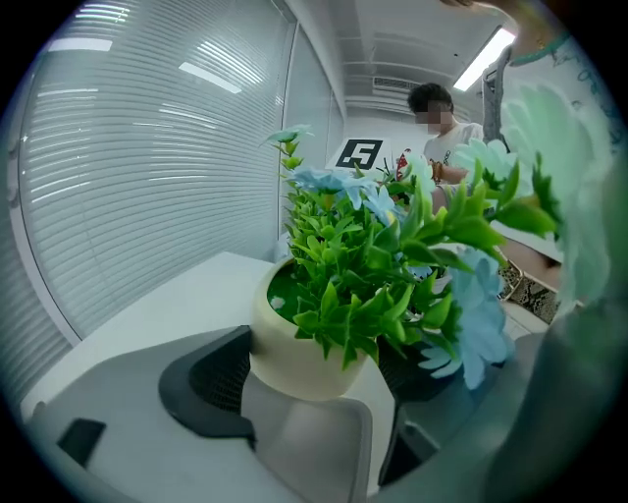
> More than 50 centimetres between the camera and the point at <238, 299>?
no
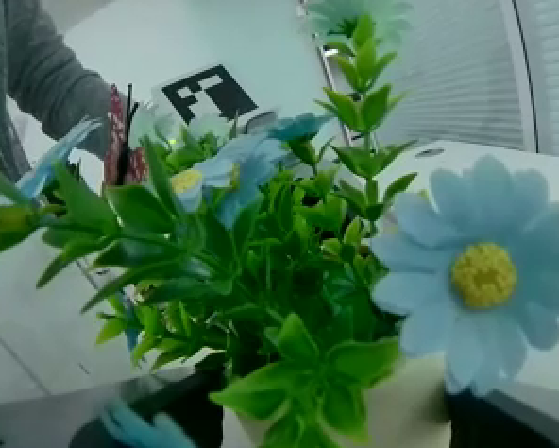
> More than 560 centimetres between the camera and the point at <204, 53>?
no
